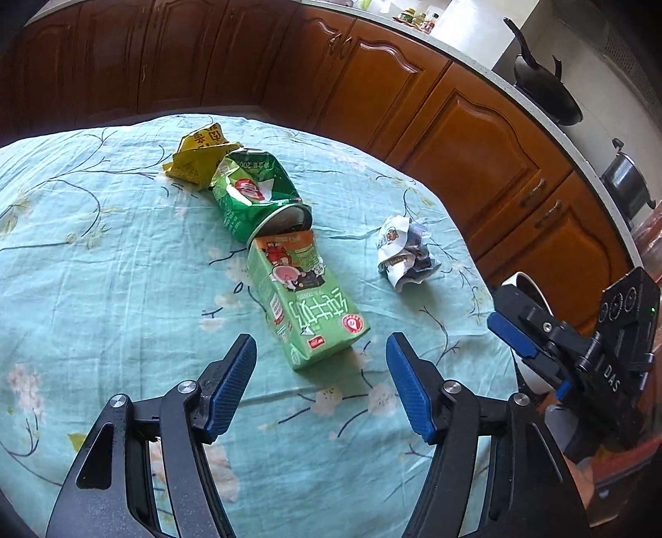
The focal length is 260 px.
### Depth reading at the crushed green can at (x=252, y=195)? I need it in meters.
0.175

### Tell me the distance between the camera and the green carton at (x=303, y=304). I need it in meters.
0.148

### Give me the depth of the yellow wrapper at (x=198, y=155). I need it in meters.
0.167

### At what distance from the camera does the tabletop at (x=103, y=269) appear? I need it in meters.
0.130

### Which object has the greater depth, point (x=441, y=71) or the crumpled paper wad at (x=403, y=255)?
point (x=441, y=71)

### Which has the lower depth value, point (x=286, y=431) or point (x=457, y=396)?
point (x=457, y=396)

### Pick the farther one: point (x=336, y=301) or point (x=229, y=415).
point (x=336, y=301)

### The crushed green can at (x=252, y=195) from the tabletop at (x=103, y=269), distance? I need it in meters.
0.123

